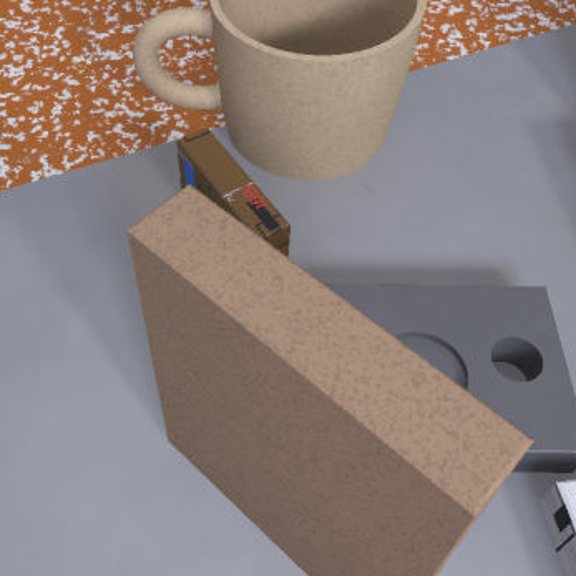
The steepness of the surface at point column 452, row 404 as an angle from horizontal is 0°.
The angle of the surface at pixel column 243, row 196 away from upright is 90°.
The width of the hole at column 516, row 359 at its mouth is 1.6 centimeters.
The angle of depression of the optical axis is 55°.
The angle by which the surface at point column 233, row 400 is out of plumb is 0°.
